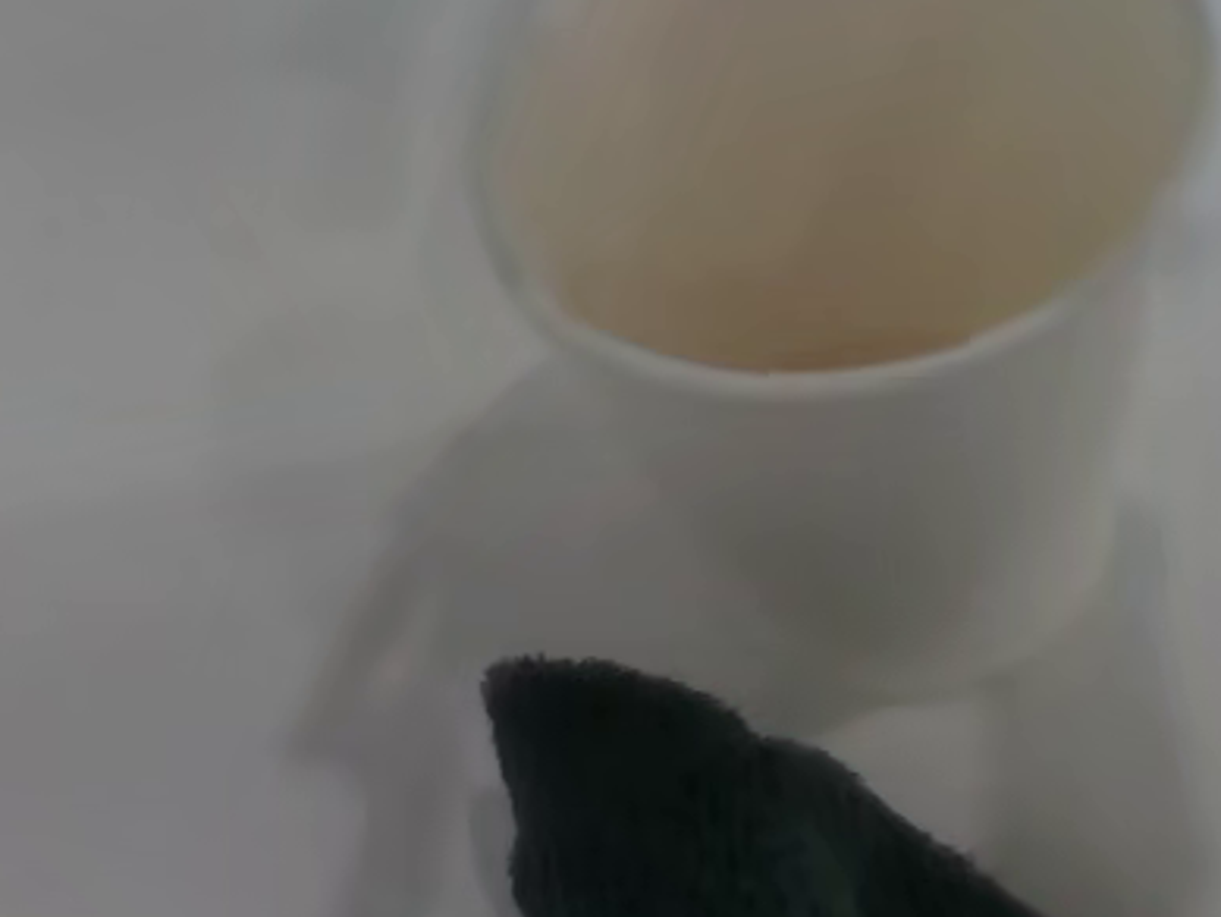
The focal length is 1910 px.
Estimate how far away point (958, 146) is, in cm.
22.4
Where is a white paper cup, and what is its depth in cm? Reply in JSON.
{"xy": [830, 155], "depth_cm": 23.2}
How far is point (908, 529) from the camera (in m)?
0.20
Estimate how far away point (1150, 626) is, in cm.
23.2
